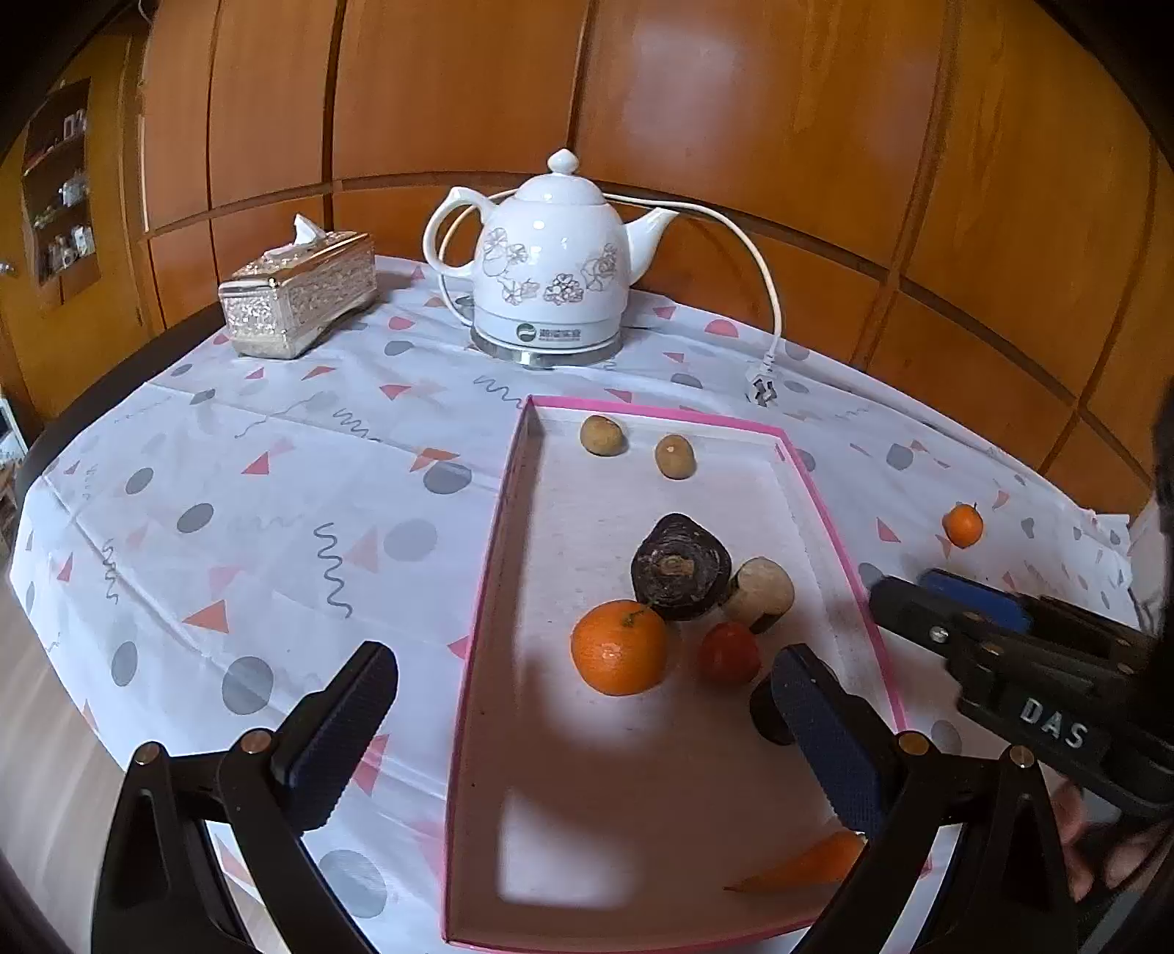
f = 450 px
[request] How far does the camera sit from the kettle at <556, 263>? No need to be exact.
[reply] 33 centimeters
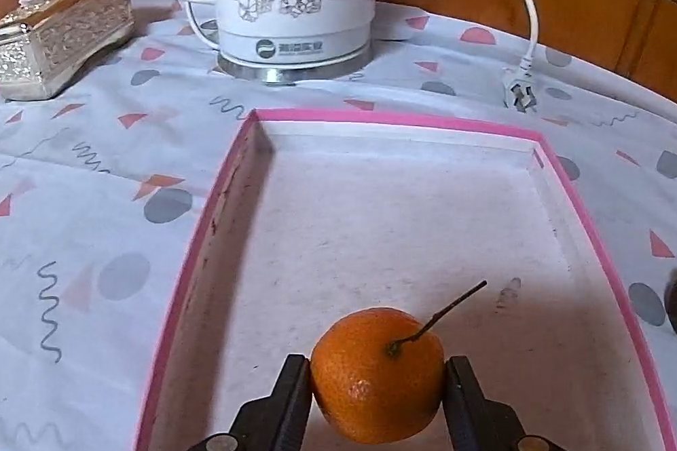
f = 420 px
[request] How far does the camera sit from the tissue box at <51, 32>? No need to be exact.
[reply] 28 centimeters
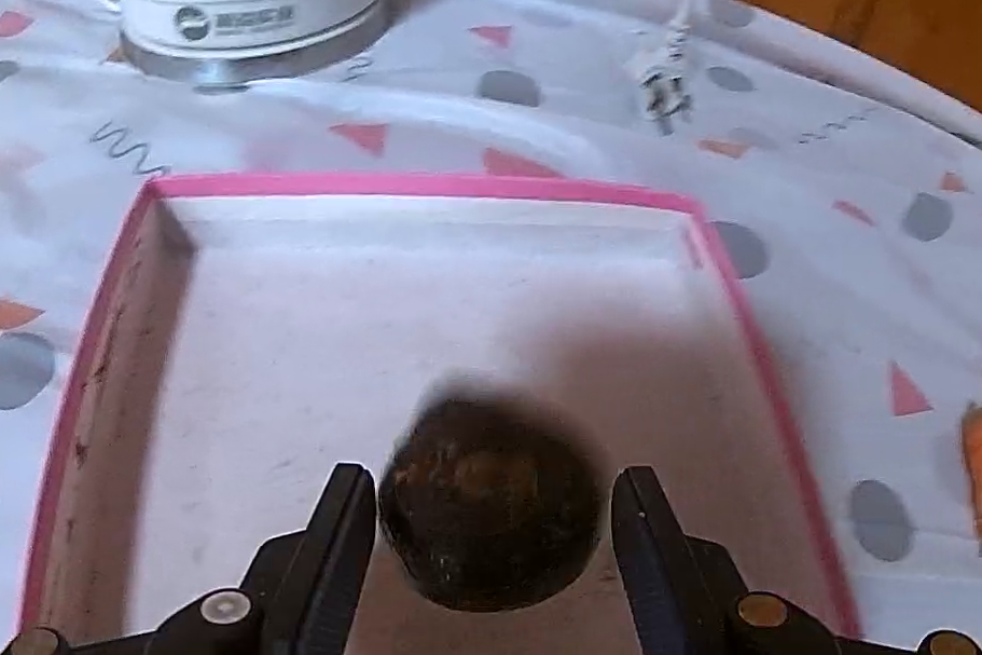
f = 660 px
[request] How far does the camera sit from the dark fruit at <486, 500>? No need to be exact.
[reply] 11 centimeters
